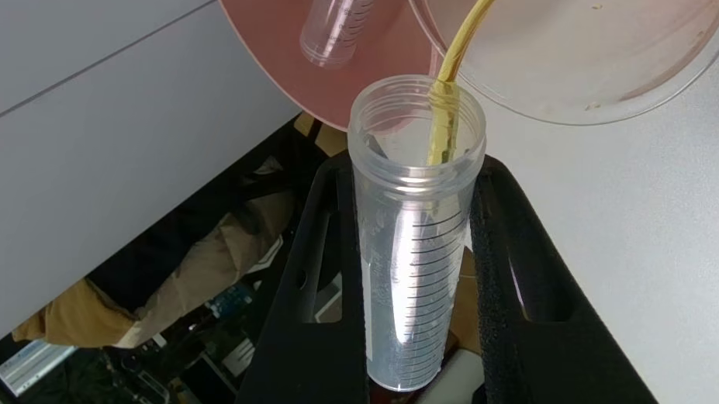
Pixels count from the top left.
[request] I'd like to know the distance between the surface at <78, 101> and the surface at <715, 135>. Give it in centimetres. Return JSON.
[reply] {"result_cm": 42.5}
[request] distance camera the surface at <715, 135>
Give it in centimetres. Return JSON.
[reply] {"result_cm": 21.0}
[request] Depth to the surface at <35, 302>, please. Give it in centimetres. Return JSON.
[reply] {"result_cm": 63.8}
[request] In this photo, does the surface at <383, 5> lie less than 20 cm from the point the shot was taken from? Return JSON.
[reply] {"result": false}
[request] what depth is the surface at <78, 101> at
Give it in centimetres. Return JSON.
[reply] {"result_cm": 39.9}
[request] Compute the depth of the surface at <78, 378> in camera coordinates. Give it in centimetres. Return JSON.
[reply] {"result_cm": 261.8}
